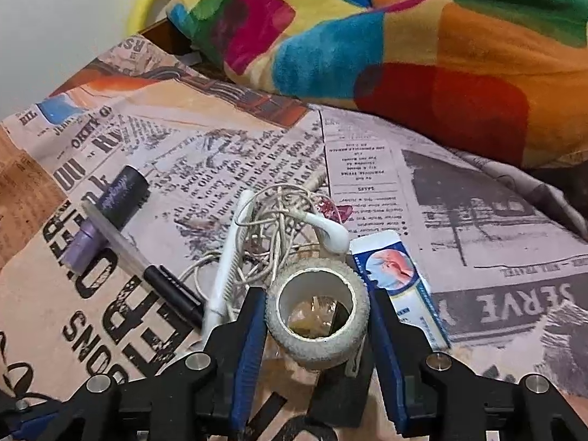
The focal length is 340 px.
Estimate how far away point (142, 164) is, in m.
0.26
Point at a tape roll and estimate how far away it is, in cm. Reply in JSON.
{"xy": [306, 279], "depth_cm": 12.3}
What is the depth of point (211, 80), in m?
0.35
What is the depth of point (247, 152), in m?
0.25
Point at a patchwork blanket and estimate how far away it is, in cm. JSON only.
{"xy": [484, 57], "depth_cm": 24.0}
